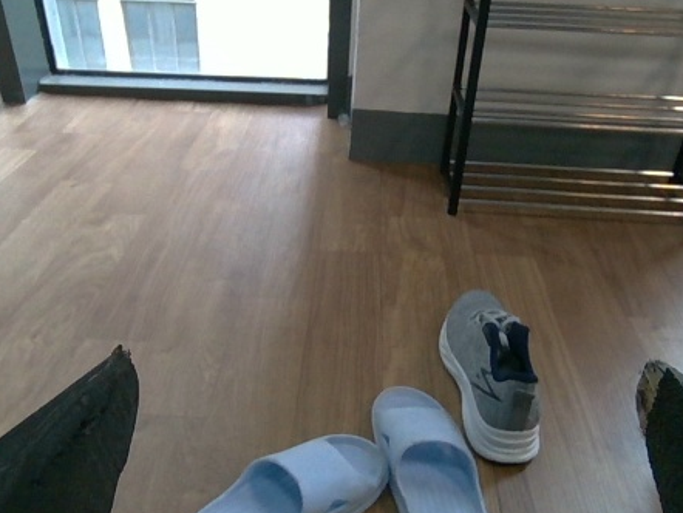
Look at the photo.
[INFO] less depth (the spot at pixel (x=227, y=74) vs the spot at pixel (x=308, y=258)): spot at pixel (x=308, y=258)
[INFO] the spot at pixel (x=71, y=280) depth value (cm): 94.5
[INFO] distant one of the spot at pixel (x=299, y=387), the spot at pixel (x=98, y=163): spot at pixel (x=98, y=163)
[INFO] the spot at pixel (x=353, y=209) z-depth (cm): 115.2
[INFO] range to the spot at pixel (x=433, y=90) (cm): 125.0
